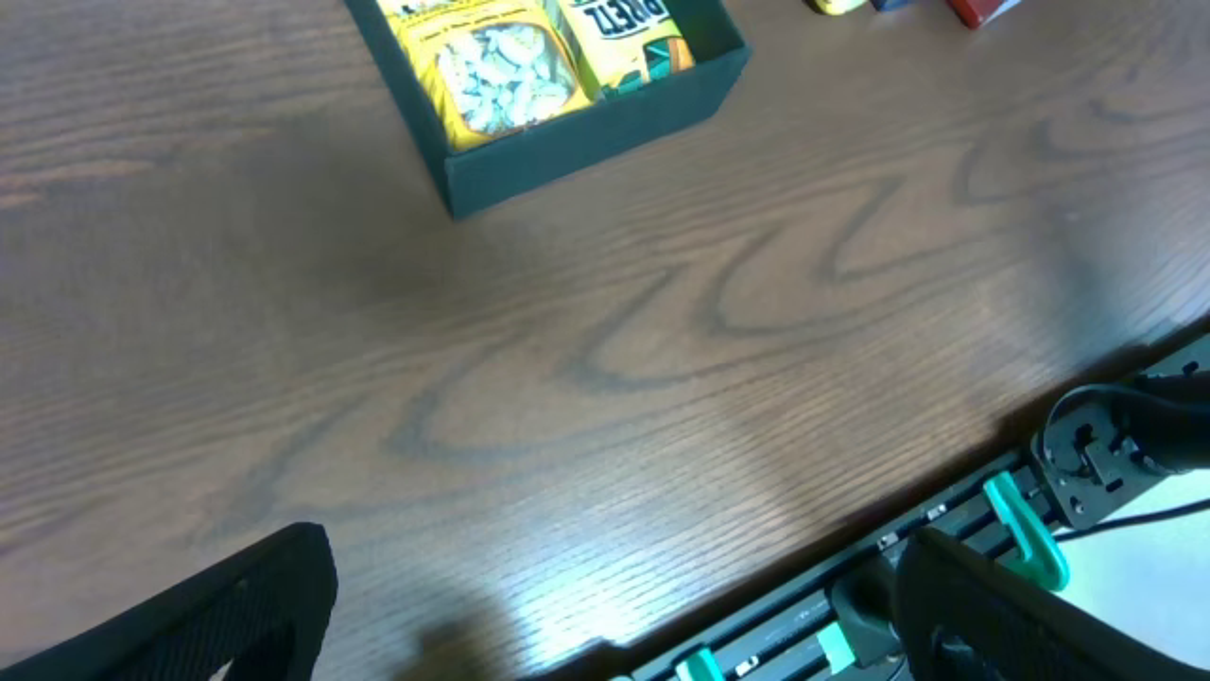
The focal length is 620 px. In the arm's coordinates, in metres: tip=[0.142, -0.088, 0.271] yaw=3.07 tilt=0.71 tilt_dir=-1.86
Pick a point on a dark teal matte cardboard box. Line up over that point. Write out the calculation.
Dark teal matte cardboard box: pixel (481, 176)
Where the gripper would land: (517, 506)
Error right in the picture ≈ -0.031 m
Error up in the picture ≈ 0.187 m
Picture right, in the arm's axes = (cos(yaw), sin(yaw)) = (cos(3.07), sin(3.07)) = (-0.997, 0.072)
Picture up, in the arm's axes = (-sin(yaw), cos(yaw)) = (-0.072, -0.997)
Move = error right · picture right + error up · picture up = -0.031 · (-0.997, 0.072) + 0.187 · (-0.072, -0.997) = (0.017, -0.189) m
Goal = tip + move = (0.142, -0.088) + (0.017, -0.189) = (0.159, -0.277) m
Length of the move = √(0.017² + (-0.189)²) = 0.190 m
Lined up already (within 0.02 m)? 0.190 ≥ 0.02, so no
